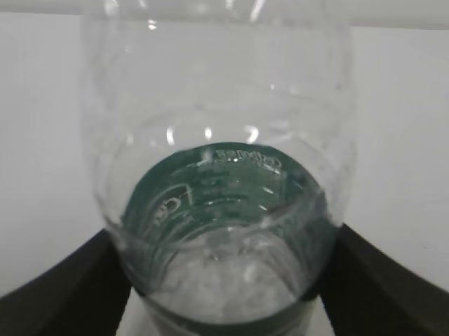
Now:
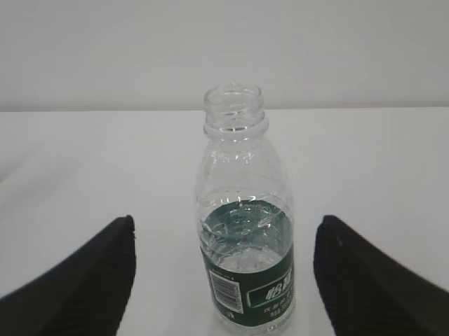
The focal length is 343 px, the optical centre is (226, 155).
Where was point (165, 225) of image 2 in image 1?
[106, 175]
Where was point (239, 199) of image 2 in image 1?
[208, 140]
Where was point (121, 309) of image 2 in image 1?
on the gripper
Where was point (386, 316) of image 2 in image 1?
on the gripper
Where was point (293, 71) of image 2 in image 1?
out of view
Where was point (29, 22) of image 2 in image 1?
out of view
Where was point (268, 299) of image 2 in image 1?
out of view
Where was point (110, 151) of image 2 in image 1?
[46, 63]
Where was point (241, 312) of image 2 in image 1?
out of view
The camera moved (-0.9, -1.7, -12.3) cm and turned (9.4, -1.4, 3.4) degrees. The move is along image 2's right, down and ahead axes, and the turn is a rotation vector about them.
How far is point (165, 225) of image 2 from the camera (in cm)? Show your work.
Match in image 1: (106, 175)
Lens distortion: small
Without the rotation = (106, 175) rotated by (-9.4, 1.4, -3.4) degrees = (116, 239)
Disparity in x = 116 − 165 = -49 px
Pixels from centre = 116 − 226 = -110 px
Depth = (focal length × move right − pixels from centre × move ahead) ÷ disparity = (343 × (-0.9) − (-110) × (-12.3)) ÷ (-49) = (-308.7 − 1353) ÷ (-49) = -1661.7 ÷ (-49) = 33.9 cm
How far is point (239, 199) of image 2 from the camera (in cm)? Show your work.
Match in image 1: (208, 140)
Lens distortion: small
Without the rotation = (208, 140) rotated by (-9.4, 1.4, -3.4) degrees = (217, 197)
Disparity in x = 217 − 239 = -22 px
Pixels from centre = 217 − 226 = -9 px
Depth = (focal length × move right − pixels from centre × move ahead) ÷ disparity = (343 × (-0.9) − (-9) × (-12.3)) ÷ (-22) = (-308.7 − 110.7) ÷ (-22) = -419.4 ÷ (-22) = 19.1 cm
